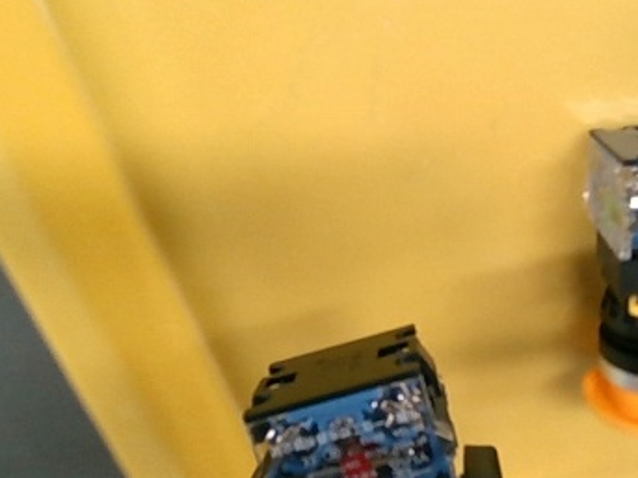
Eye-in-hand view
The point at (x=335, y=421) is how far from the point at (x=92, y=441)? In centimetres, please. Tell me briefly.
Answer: Taking depth into account, the point at (x=92, y=441) and the point at (x=335, y=421) are 13.7 cm apart.
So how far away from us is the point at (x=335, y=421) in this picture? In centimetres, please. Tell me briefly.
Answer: The estimated depth of the point at (x=335, y=421) from the camera is 13.3 cm.
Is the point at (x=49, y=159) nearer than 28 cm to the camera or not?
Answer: yes
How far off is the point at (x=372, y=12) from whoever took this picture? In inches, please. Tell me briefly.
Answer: Seen from the camera, the point at (x=372, y=12) lies at a depth of 7.2 in.
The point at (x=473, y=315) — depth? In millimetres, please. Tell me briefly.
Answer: The point at (x=473, y=315) sits 211 mm from the camera.
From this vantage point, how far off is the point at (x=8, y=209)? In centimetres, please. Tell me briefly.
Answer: The point at (x=8, y=209) is at a depth of 18.0 cm.
